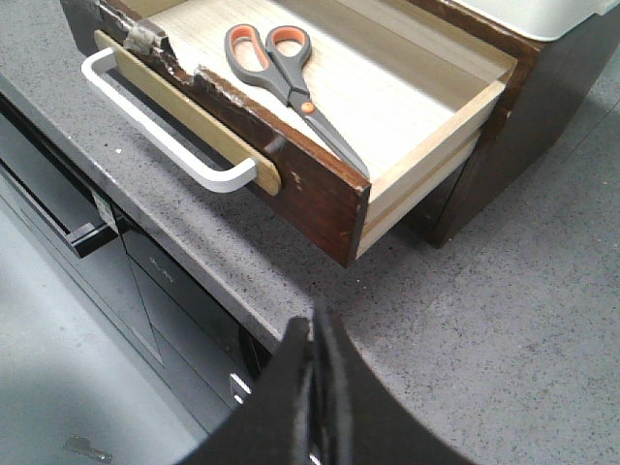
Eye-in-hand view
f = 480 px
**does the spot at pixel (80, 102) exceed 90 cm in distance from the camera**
no

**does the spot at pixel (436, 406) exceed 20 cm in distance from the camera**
yes

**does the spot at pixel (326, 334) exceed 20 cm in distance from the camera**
no

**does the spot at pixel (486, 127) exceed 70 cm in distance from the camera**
no

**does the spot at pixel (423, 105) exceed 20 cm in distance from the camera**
yes

